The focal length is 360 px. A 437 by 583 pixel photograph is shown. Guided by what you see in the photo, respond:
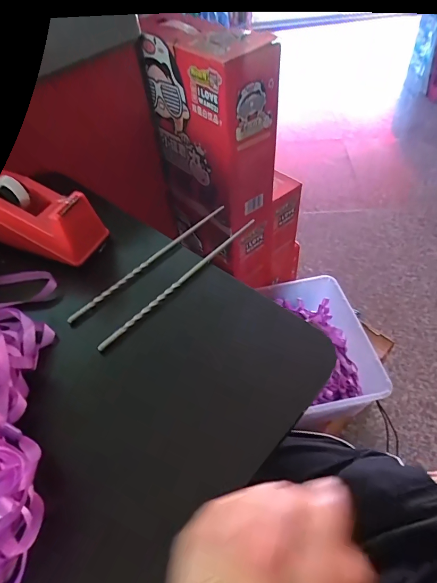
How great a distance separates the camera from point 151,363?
349 mm

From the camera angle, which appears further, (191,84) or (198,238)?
(198,238)

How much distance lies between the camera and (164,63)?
0.573 metres

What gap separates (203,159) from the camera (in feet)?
2.029

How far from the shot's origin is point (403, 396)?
3.534 feet

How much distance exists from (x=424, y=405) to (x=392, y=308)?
0.367 meters

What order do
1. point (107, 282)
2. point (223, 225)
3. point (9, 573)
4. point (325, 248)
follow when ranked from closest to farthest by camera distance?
point (9, 573) < point (107, 282) < point (223, 225) < point (325, 248)

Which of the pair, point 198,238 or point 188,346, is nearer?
point 188,346

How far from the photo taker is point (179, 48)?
0.524 meters

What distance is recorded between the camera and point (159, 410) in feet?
1.134

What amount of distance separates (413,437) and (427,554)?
0.792 metres

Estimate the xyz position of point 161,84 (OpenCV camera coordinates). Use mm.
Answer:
(-96, -349, 609)

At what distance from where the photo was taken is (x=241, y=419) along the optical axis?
0.334 m

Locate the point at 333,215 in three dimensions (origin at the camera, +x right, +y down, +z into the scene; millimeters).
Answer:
(546, -362, 1713)

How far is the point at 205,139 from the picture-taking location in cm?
58.5

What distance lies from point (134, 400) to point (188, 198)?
0.482 m

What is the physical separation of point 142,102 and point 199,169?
16.1 centimetres

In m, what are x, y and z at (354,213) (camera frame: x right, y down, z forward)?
(0.632, -0.363, 1.674)

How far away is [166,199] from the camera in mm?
799

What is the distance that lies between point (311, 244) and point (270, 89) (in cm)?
106.1

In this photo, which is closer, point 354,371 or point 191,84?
point 191,84

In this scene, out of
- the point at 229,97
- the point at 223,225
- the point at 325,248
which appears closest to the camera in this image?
the point at 229,97

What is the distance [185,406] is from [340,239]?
1.373m
